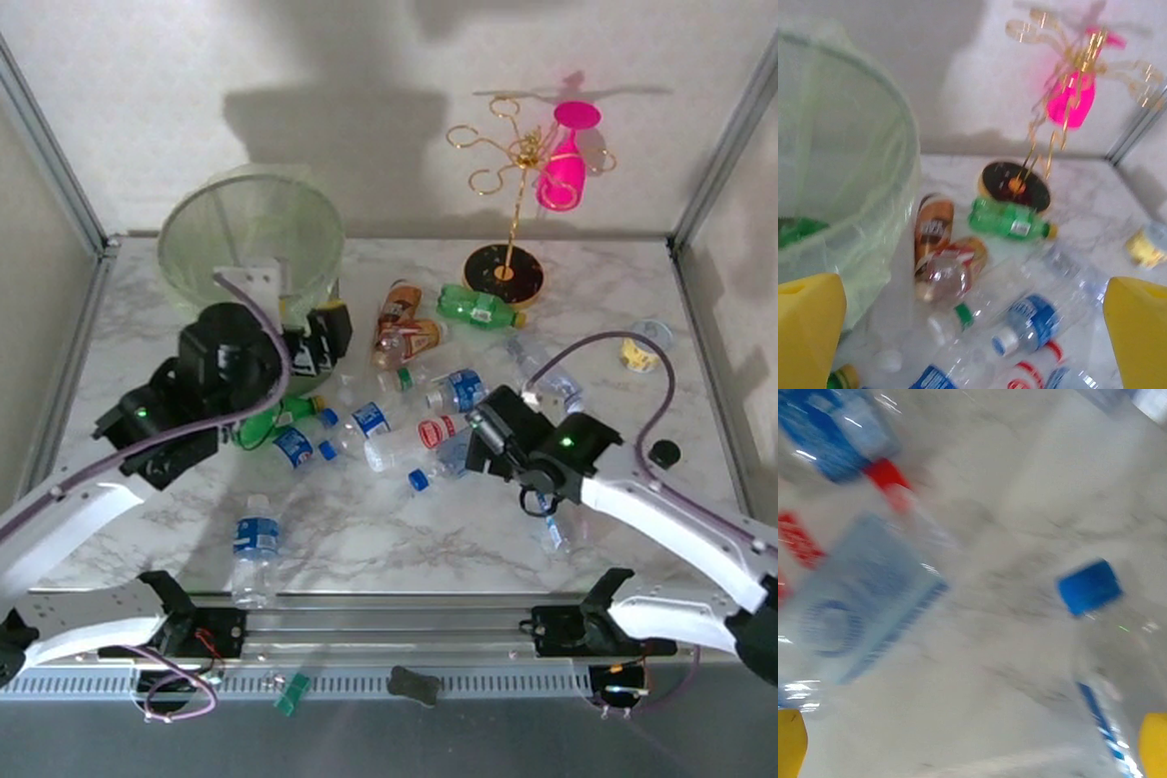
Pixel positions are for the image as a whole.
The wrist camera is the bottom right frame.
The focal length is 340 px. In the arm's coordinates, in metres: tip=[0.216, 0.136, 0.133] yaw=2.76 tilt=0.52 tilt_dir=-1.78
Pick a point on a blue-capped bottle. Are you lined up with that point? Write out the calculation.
Blue-capped bottle: at (1090, 584)
Going straight down, the gripper lands at: (992, 672)
Error right in the image ~ 0.051 m
Error up in the image ~ 0.050 m
Image right, in the arm's axes = (cos(yaw), sin(yaw)) = (cos(2.76), sin(2.76)) = (-0.928, 0.372)
Image up, in the arm's axes = (-sin(yaw), cos(yaw)) = (-0.372, -0.928)
Move = error right * image right + error up * image up = 0.051 * (-0.928, 0.372) + 0.050 * (-0.372, -0.928) = (-0.066, -0.027) m
Goal = tip + move = (0.216, 0.136) + (-0.066, -0.027) = (0.150, 0.109) m
Length of the move = sqrt((-0.066)**2 + (-0.027)**2) = 0.071 m
Lined up (within 0.02 m)? 0.071 >= 0.02, so no
